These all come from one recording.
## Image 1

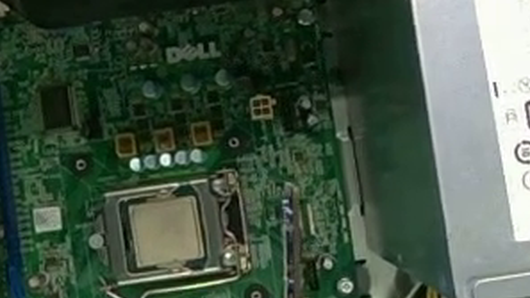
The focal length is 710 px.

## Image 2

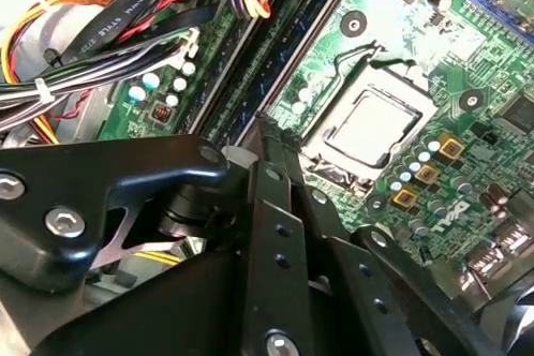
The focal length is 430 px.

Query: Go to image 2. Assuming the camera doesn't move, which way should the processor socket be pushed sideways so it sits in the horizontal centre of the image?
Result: Left
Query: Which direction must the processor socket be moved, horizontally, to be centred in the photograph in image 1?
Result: Right
